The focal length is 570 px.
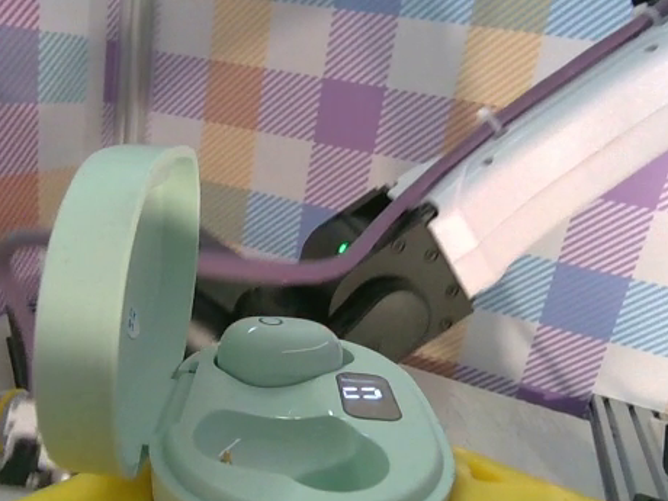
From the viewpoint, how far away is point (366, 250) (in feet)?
0.841

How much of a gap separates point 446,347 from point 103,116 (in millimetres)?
607

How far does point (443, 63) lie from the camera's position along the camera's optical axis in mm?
736

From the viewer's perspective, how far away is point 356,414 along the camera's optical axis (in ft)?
0.255

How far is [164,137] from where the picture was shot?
0.875 meters

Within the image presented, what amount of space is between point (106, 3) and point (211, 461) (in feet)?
2.839

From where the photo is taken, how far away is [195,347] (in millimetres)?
243

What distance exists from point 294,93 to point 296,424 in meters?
0.767

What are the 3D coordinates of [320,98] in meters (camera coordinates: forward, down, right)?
(0.792, -0.210, -0.020)

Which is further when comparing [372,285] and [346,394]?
[372,285]

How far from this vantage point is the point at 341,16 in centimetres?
75.9

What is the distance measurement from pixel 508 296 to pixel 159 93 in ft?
1.936

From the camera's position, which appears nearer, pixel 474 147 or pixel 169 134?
pixel 474 147

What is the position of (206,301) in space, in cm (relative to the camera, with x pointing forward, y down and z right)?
(25.2, 2.3, -5.7)

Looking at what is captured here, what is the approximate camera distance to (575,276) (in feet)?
2.450

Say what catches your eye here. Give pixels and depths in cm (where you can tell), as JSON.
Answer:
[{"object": "lid", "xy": [118, 327]}, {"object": "mint charging case", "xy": [308, 490], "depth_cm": 6.1}]

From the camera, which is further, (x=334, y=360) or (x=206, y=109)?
(x=206, y=109)

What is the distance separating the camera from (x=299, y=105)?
2.633 ft
